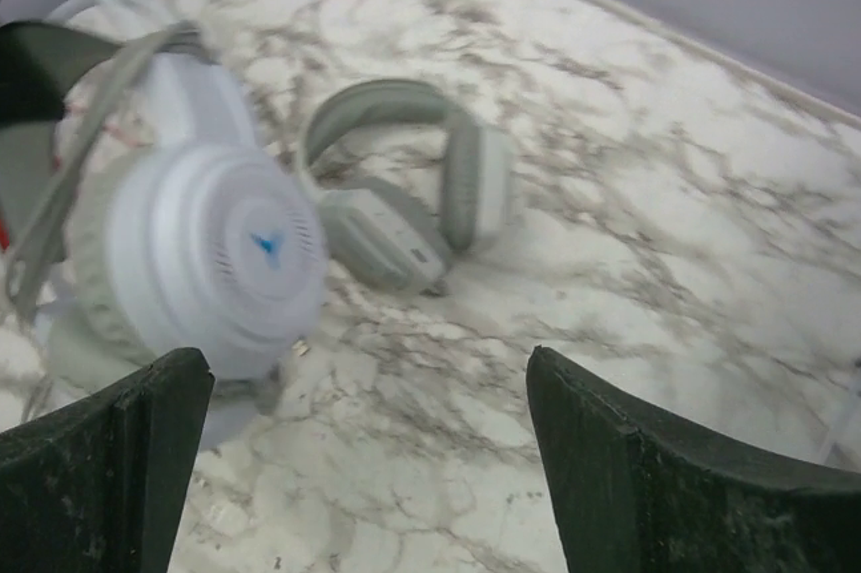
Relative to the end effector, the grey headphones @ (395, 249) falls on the right.
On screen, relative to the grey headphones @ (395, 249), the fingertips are lower.
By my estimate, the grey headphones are 45.4 cm from the camera.
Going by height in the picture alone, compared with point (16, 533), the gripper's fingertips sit higher.
